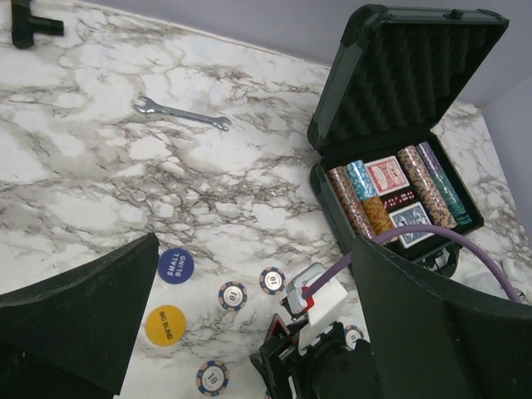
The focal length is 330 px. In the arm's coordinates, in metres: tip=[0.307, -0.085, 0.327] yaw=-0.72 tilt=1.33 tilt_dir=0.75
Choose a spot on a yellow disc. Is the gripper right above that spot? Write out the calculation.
Yellow disc: pixel (167, 322)
Going straight down, the gripper lands at: (170, 314)
Error right in the picture ≈ -0.002 m
Error up in the picture ≈ -0.010 m
Picture right, in the arm's axes = (cos(yaw), sin(yaw)) = (cos(-0.72), sin(-0.72)) = (0.752, -0.659)
Picture up, in the arm's axes = (-sin(yaw), cos(yaw)) = (0.659, 0.752)
Move = error right × picture right + error up × picture up = -0.002 × (0.752, -0.659) + (-0.010) × (0.659, 0.752) = (-0.008, -0.006) m
Target = tip + move = (0.307, -0.085) + (-0.008, -0.006) = (0.299, -0.091) m
Distance to move = √((-0.008)² + (-0.006)²) = 0.010 m
Lined up (within 0.02 m)? 0.010 < 0.02, so yes
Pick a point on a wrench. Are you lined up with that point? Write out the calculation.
Wrench: pixel (150, 107)
Going straight down, the gripper lands at: (170, 314)
Error right in the picture ≈ -0.066 m
Error up in the picture ≈ 0.300 m
Picture right, in the arm's axes = (cos(yaw), sin(yaw)) = (cos(-0.72), sin(-0.72)) = (0.752, -0.659)
Picture up, in the arm's axes = (-sin(yaw), cos(yaw)) = (0.659, 0.752)
Move = error right × picture right + error up × picture up = -0.066 × (0.752, -0.659) + 0.300 × (0.659, 0.752) = (0.148, 0.269) m
Target = tip + move = (0.307, -0.085) + (0.148, 0.269) = (0.455, 0.184) m
Distance to move = √(0.148² + 0.269²) = 0.307 m
Lined up (within 0.02 m)? 0.307 ≥ 0.02, so no
